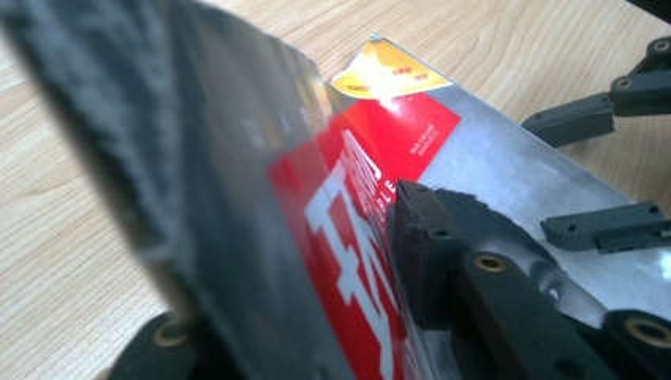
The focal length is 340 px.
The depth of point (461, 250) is 3 inches.
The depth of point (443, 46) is 9 inches.
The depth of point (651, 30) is 10 inches.
